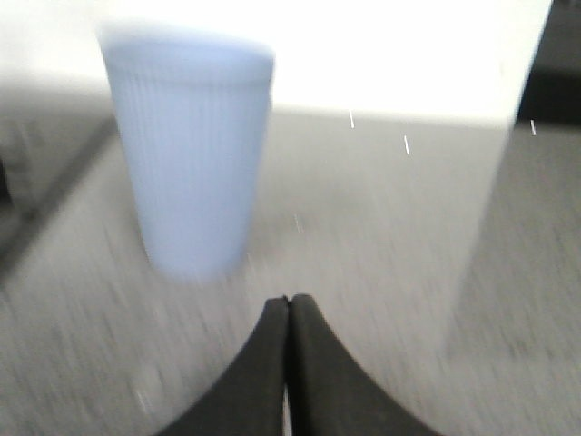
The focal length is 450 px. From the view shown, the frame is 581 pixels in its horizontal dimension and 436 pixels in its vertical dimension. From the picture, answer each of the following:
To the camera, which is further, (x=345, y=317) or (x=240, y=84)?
(x=345, y=317)

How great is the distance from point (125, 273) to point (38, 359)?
0.064 m

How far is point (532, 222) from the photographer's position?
1.243ft

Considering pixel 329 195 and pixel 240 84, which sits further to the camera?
pixel 329 195

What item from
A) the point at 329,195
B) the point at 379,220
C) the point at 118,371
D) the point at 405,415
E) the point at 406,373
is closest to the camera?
the point at 405,415

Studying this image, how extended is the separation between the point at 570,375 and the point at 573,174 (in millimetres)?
343

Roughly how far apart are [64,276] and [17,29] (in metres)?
0.377

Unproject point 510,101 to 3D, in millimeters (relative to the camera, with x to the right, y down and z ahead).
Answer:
(288, -137, 583)

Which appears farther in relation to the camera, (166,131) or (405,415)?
(166,131)

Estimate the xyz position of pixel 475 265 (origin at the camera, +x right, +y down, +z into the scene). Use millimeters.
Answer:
(128, 40, 306)

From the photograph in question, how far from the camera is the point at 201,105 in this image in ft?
0.625

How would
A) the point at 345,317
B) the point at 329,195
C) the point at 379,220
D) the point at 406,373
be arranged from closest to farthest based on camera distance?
the point at 406,373 → the point at 345,317 → the point at 379,220 → the point at 329,195

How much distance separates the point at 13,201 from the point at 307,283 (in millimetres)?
198

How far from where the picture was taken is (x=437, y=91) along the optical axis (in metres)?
0.569

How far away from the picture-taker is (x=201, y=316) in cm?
22.7

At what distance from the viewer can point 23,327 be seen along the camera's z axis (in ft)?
0.671

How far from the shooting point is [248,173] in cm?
22.5

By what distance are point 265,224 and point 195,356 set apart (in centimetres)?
12.5

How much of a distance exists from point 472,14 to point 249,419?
575mm

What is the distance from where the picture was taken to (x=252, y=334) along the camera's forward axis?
0.301ft

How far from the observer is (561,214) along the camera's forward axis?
401mm

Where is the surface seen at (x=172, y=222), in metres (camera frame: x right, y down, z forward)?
(-0.057, 0.007, 0.222)

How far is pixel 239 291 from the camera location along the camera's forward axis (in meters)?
0.248
